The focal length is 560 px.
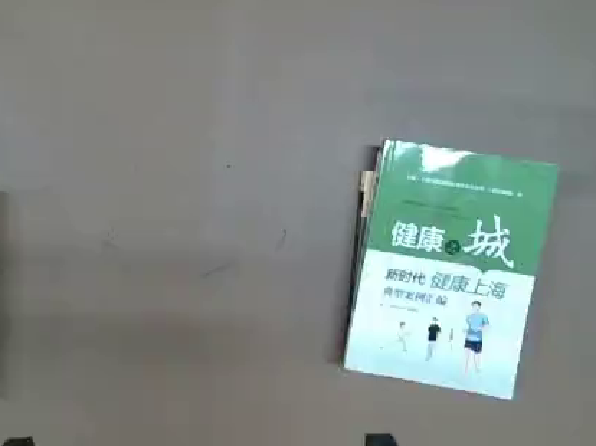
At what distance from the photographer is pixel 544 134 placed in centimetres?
62.2

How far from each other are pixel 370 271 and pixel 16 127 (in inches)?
16.49

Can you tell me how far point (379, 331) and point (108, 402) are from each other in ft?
1.038

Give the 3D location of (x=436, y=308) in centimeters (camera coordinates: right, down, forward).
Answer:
(14.2, 8.9, 59.3)

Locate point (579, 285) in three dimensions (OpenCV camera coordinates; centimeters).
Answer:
(30.1, 6.8, 63.3)

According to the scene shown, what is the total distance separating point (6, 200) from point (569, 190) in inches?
24.26

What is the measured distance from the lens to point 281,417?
625mm

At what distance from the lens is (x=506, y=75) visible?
0.617 m

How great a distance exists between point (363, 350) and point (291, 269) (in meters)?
0.115

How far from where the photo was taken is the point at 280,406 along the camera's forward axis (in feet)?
2.047

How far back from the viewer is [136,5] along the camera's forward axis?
594 mm

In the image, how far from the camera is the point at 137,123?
0.600 m

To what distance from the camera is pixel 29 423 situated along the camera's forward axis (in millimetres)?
612

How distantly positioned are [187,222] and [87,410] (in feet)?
0.820

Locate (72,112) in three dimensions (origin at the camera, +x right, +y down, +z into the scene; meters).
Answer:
(-0.249, -0.122, 0.596)

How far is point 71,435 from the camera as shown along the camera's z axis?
615 millimetres

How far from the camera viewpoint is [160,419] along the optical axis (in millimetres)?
618

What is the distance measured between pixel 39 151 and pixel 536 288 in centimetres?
56.6
